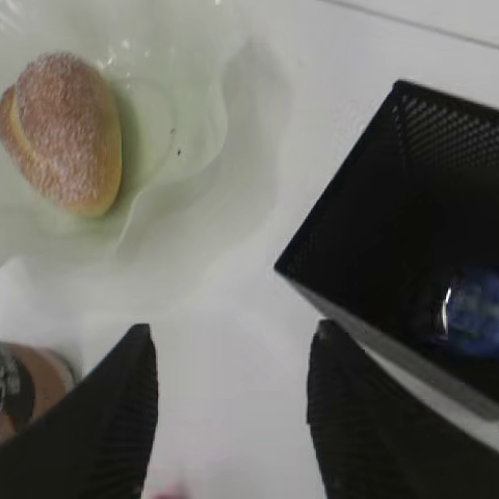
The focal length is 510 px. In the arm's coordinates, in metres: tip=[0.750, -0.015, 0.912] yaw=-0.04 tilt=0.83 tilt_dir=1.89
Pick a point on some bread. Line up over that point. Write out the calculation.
Bread: at (60, 130)
Spot straight below the gripper: (325, 370)
Error right in the picture ≈ -0.125 m
Error up in the picture ≈ 0.126 m
Picture right, in the arm's axes = (cos(yaw), sin(yaw)) = (cos(-0.04), sin(-0.04)) = (0.999, -0.040)
Picture up, in the arm's axes = (-sin(yaw), cos(yaw)) = (0.040, 0.999)
Move = error right * picture right + error up * picture up = -0.125 * (0.999, -0.040) + 0.126 * (0.040, 0.999) = (-0.120, 0.131) m
Goal = tip + move = (0.750, -0.015) + (-0.120, 0.131) = (0.630, 0.116) m
Distance to move = sqrt((-0.120)^2 + 0.131^2) = 0.178 m
Lined up before the move (within 0.02 m)? 0.178 >= 0.02, so no
